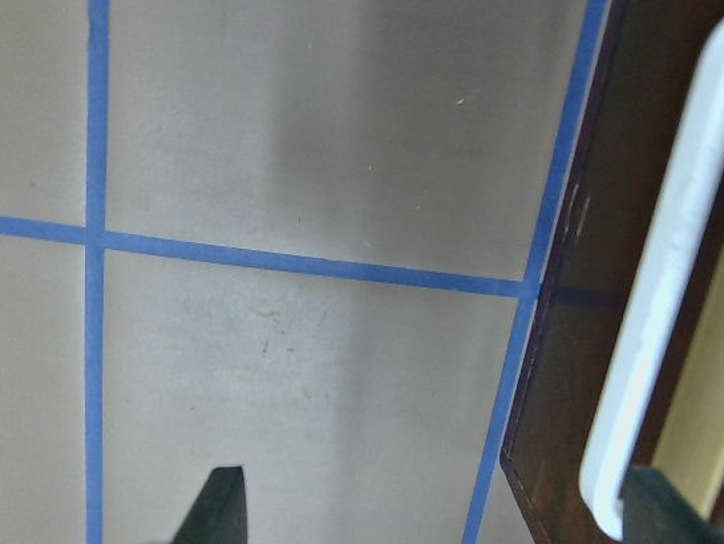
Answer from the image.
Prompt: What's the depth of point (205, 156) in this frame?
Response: Close to 319 mm.

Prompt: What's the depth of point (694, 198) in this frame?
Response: Close to 177 mm.

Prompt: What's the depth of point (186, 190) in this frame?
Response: Close to 323 mm.

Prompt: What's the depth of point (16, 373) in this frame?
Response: Close to 348 mm.

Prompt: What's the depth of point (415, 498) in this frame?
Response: Close to 388 mm.

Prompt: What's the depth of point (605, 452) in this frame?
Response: Close to 226 mm.

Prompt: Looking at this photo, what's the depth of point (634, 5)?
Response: 284 mm, roughly.

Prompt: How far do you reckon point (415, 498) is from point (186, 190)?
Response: Best guess: 233 mm.

